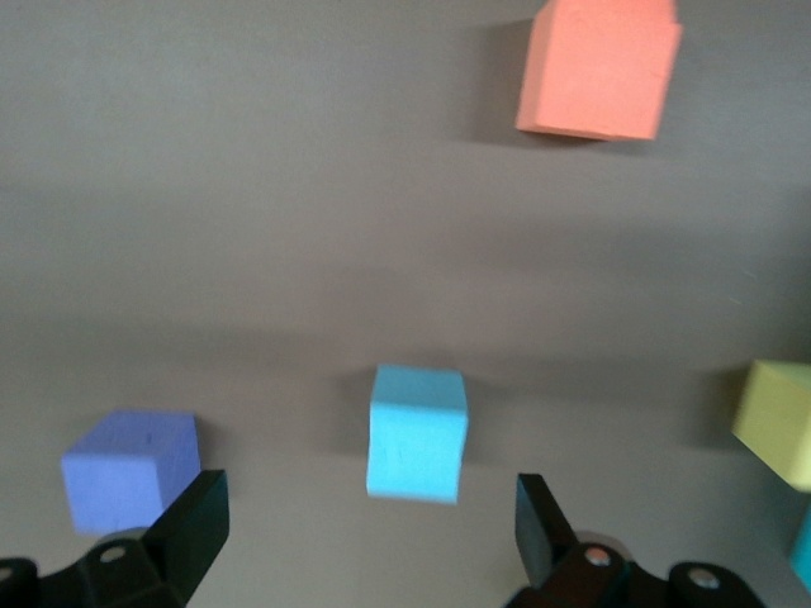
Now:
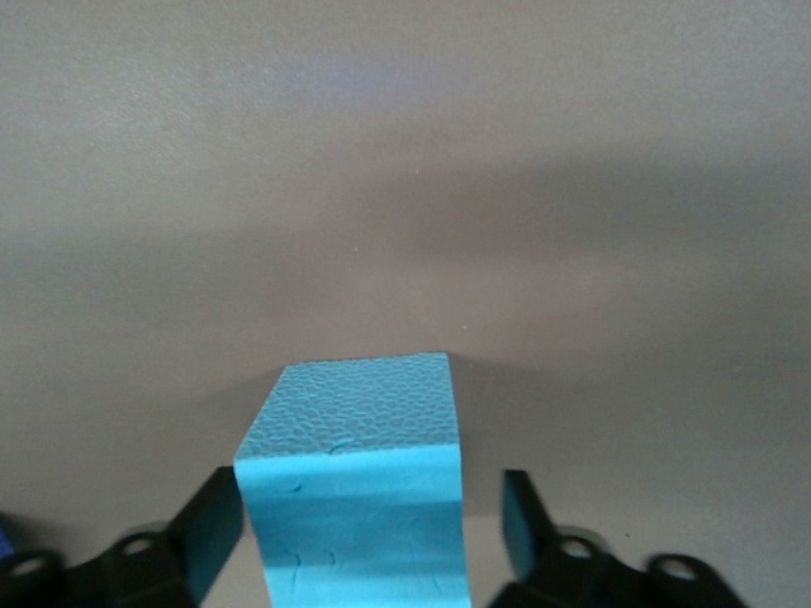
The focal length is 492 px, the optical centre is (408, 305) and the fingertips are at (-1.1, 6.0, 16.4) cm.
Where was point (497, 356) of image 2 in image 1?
[485, 375]
